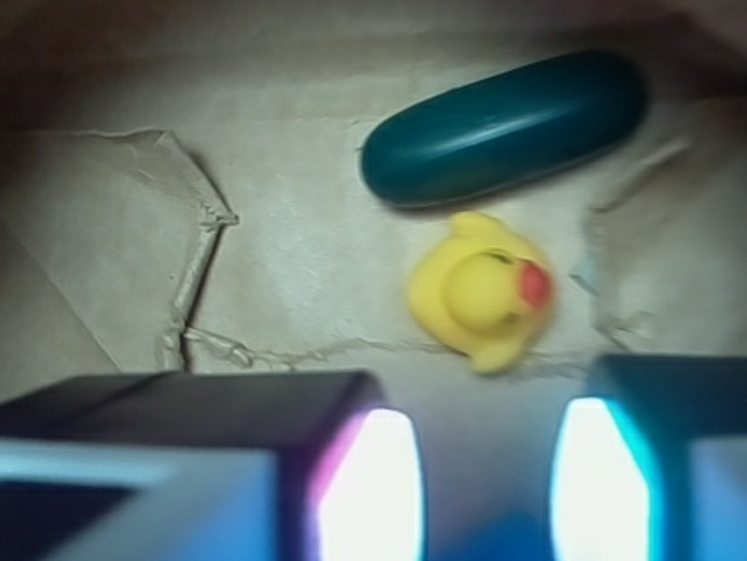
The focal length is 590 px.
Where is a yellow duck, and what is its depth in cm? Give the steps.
Position in the image: (479, 292)
Endpoints: (429, 254), (538, 331)
Size in the image = sqrt((538 - 429)**2 + (331 - 254)**2) = 133 px
Physical size ~ 3.2 cm
Depth = focal length * physical size / size in the image = 590 * 3.2 / 133 = 14.2 cm
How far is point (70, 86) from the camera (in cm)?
16.0
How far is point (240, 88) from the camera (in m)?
0.163
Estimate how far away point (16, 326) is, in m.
0.155
